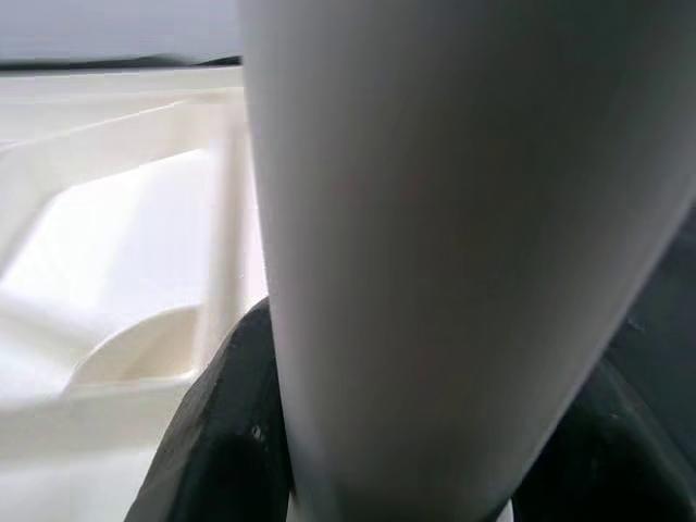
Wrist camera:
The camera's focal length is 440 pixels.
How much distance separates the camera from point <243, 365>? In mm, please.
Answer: Roughly 63 millimeters
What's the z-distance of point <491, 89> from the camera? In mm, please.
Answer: Roughly 41 millimeters
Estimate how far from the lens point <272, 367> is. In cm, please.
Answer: Roughly 6.3 centimeters
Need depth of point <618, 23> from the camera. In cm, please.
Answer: Roughly 3.9 centimeters
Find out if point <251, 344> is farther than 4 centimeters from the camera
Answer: Yes
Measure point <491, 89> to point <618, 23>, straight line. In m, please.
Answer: Roughly 0.012 meters
